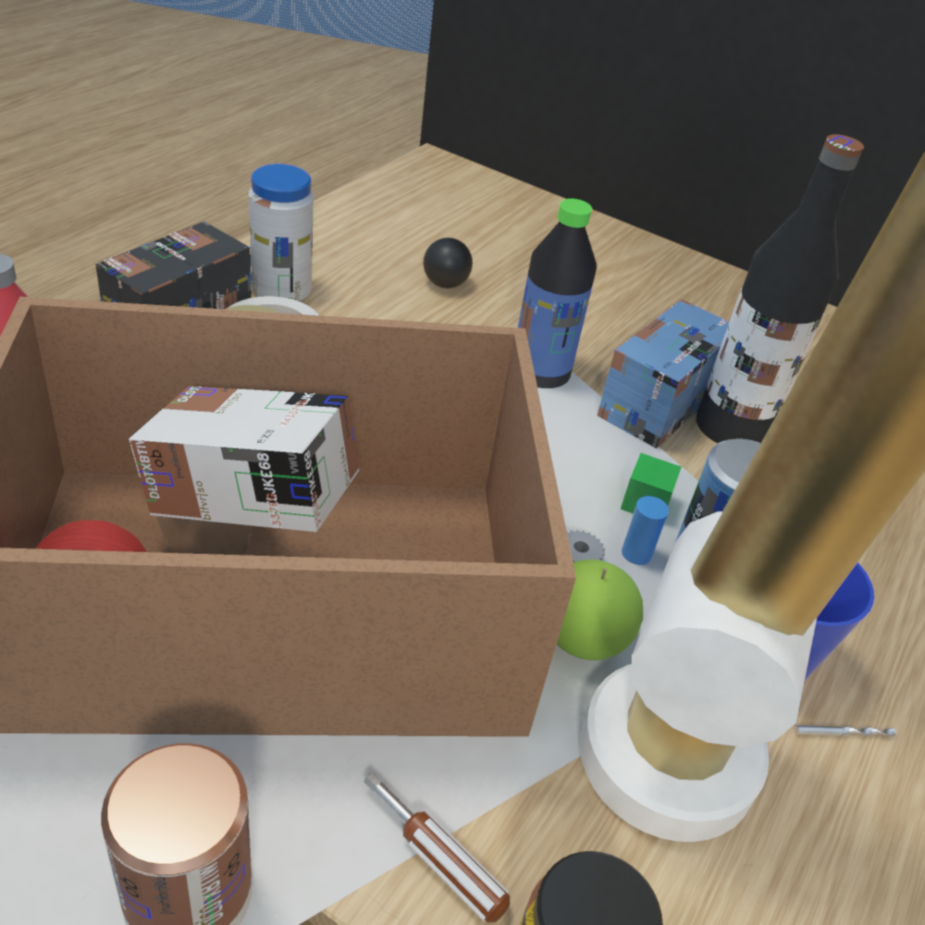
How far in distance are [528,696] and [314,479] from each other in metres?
0.204

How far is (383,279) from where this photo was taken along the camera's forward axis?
3.670 feet

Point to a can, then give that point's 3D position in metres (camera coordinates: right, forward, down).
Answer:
[179,838], at (-0.143, 0.494, 0.190)

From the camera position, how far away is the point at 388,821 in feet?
2.068

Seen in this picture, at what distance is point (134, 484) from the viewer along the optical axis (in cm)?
82.4

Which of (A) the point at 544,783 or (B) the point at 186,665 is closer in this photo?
(B) the point at 186,665

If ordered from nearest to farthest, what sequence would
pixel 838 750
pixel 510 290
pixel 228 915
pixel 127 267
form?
pixel 228 915 → pixel 838 750 → pixel 127 267 → pixel 510 290

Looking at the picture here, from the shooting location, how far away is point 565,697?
2.359 ft

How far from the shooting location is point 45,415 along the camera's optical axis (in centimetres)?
76.4

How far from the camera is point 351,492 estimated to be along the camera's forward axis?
84.8 centimetres

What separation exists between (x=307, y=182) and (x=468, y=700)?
572mm

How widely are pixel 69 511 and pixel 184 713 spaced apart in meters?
0.238

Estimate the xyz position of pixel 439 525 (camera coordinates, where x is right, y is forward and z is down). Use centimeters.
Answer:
(-1.9, 83.1, 5.4)

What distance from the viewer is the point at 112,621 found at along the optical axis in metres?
0.575

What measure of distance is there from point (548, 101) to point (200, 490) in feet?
2.725

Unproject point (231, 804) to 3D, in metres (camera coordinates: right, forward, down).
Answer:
(-0.121, 0.510, 0.179)

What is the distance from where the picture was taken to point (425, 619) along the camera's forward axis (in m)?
0.594

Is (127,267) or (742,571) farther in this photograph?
(127,267)
